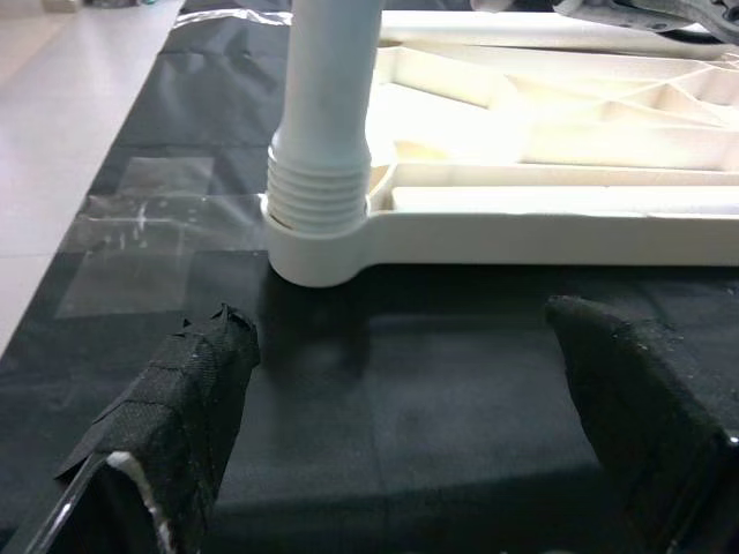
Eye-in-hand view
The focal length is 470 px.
[INFO] depth reading for point (699, 96) (mm): 360
[INFO] depth reading for point (207, 118) (mm): 307
[INFO] depth reading for point (185, 474) (mm): 67
[INFO] depth reading for point (209, 502) (mm): 74
[INFO] depth reading for point (356, 432) (mm): 166
[INFO] depth reading for point (468, 324) (mm): 198
[INFO] estimated depth of point (149, 155) (mm): 269
[INFO] real distance point (468, 324) to point (356, 432) (mm): 65
